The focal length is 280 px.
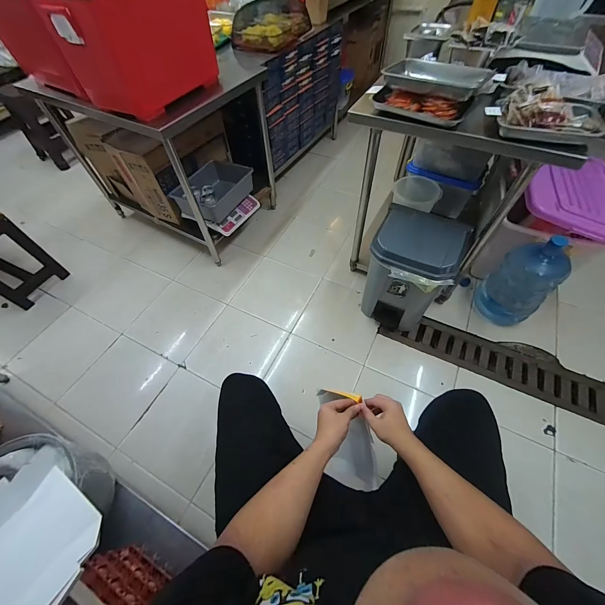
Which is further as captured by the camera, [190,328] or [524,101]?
[190,328]

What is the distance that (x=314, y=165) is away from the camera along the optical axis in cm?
203.2

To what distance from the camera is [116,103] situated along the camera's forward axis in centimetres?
100.8

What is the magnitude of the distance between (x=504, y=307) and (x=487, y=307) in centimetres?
7.0

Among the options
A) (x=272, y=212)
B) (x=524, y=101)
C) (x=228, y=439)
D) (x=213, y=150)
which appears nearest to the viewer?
(x=228, y=439)

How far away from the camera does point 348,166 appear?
2.041 m

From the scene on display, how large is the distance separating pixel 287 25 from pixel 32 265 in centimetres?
183.1

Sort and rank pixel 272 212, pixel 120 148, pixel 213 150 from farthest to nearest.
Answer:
pixel 272 212, pixel 213 150, pixel 120 148

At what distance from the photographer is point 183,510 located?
1.012 m

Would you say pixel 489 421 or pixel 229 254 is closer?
pixel 489 421

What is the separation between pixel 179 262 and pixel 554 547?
7.112 feet

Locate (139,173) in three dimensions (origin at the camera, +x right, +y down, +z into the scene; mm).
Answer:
(-820, -651, 1389)

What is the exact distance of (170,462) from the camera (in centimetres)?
112.9

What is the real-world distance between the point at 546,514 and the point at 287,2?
2.793 metres

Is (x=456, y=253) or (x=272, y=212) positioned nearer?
(x=456, y=253)

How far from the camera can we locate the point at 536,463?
3.472ft

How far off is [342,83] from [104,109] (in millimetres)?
1720

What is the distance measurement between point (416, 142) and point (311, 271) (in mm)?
971

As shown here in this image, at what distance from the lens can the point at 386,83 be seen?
0.901 metres

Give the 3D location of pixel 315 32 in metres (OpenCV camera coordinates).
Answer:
(0.076, -1.565, 1.602)

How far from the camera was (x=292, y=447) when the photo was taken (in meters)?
0.680

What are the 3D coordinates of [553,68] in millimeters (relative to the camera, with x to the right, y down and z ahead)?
(844, -787, 927)

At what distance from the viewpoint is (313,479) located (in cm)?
53.9
